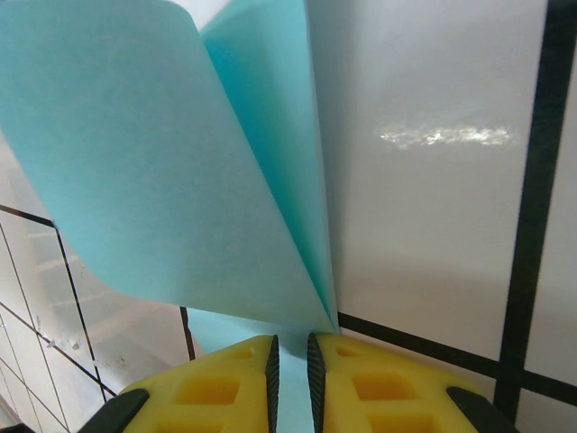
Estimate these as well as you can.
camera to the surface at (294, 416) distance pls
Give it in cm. ~10 cm
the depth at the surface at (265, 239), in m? ~0.08 m
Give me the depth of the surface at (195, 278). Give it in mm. ~91 mm
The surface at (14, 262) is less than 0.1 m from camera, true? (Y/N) N
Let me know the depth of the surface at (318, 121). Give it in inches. ~3 in
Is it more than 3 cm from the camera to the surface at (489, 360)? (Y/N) Y
